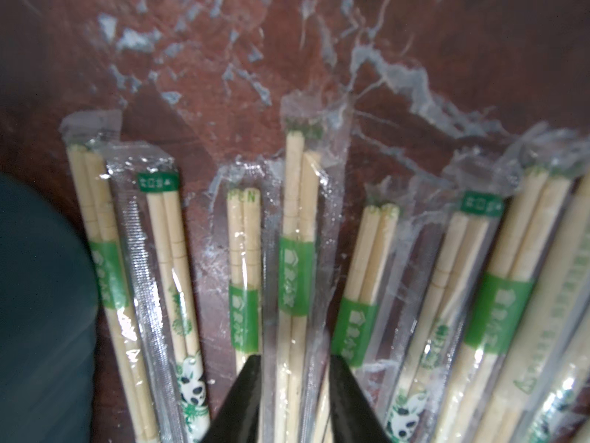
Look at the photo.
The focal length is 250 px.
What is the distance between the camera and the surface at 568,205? Around 74 mm.
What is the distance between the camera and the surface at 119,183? Around 87 mm.
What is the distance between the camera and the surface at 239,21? Around 71 mm.
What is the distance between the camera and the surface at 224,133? Around 80 mm.
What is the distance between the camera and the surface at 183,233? Around 91 mm.
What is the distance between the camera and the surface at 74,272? Around 88 mm.
